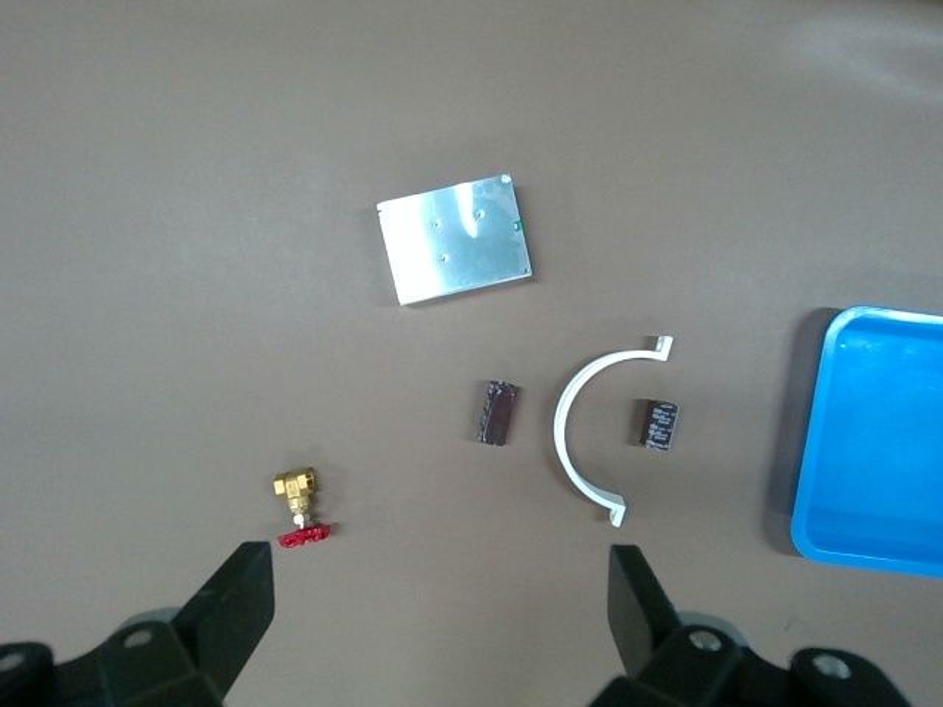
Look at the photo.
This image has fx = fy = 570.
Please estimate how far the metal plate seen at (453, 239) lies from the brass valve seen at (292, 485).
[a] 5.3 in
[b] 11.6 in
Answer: [b]
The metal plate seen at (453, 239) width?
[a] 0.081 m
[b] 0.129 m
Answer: [b]
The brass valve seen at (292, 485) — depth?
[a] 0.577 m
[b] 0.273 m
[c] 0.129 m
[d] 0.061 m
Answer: [a]
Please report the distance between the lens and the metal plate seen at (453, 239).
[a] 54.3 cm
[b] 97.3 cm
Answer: [a]
